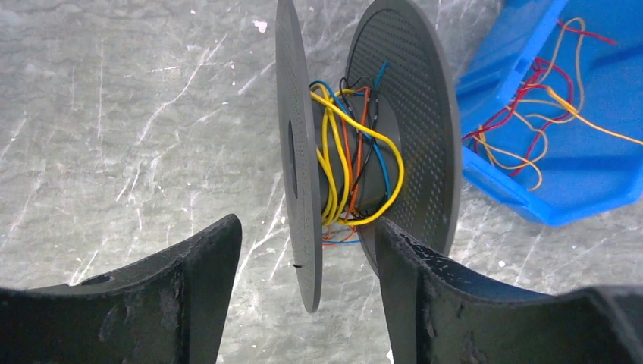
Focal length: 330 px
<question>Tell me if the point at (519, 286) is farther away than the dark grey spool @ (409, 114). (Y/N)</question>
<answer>Y</answer>
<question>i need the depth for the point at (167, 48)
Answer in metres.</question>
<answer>0.302 metres</answer>
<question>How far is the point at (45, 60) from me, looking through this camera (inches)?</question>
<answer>11.2 inches</answer>
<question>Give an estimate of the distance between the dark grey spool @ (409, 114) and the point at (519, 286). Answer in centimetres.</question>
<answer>31.4 centimetres</answer>
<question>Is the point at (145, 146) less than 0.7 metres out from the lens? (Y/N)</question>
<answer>Y</answer>
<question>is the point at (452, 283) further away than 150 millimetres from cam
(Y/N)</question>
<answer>N</answer>
